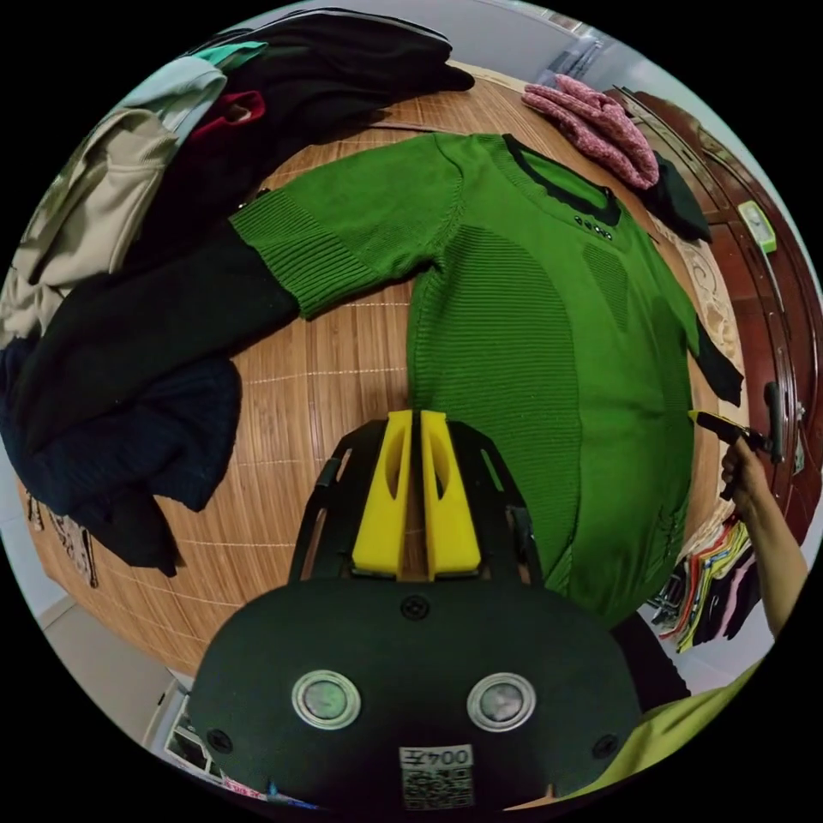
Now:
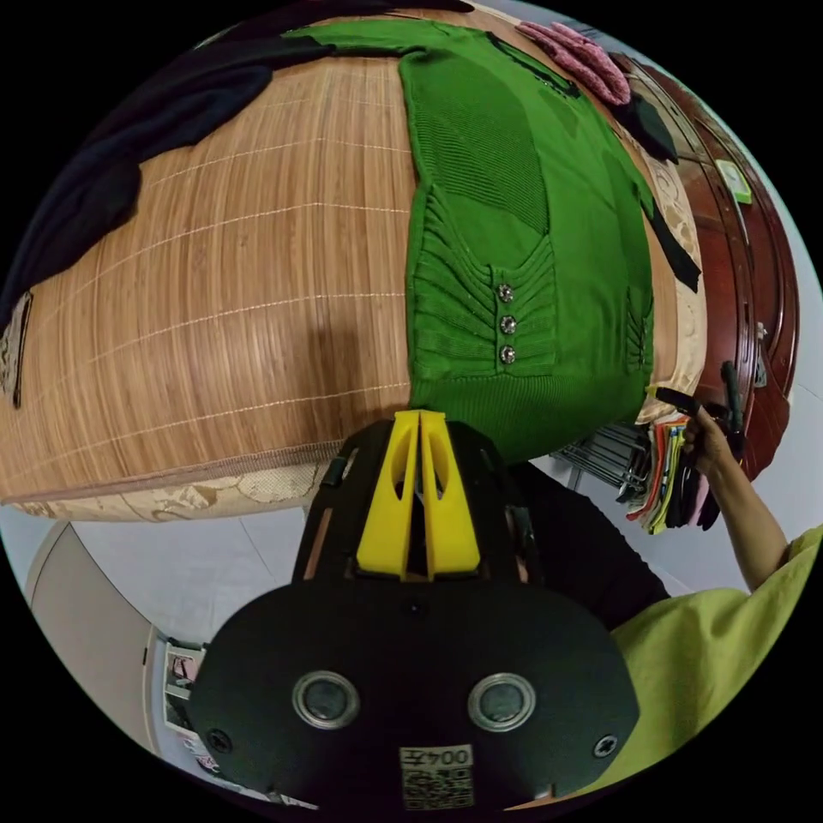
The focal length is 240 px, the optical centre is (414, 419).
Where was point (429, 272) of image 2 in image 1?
hidden
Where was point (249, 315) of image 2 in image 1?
hidden
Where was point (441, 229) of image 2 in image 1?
hidden
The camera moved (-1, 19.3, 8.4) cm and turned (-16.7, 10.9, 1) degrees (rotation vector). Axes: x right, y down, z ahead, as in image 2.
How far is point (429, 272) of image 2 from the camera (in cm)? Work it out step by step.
Match in image 1: hidden, so can't triangulate
Depth ≈ 15.5 cm
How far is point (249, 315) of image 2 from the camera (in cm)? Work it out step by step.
Match in image 1: hidden, so can't triangulate
Depth ≈ 12.5 cm
